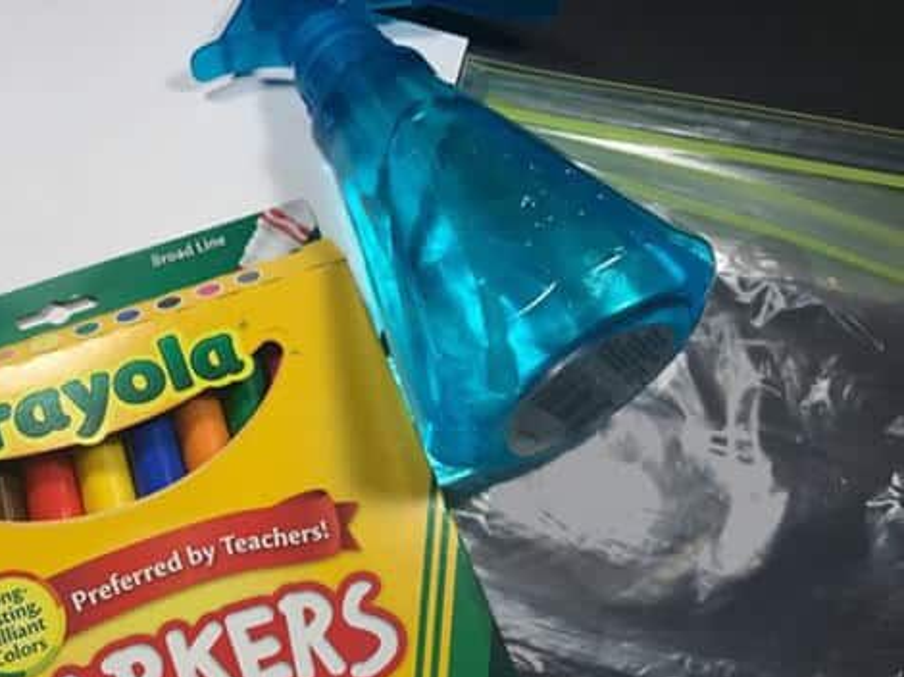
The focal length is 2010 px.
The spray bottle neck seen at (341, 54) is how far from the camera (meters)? 0.510 m
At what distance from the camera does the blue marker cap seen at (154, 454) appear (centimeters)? 48.3 cm
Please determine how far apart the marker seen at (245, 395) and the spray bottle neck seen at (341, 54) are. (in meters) 0.094 m
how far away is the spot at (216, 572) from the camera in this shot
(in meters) 0.475 m
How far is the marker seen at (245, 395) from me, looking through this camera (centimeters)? 48.3 cm
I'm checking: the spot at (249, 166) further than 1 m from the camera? no
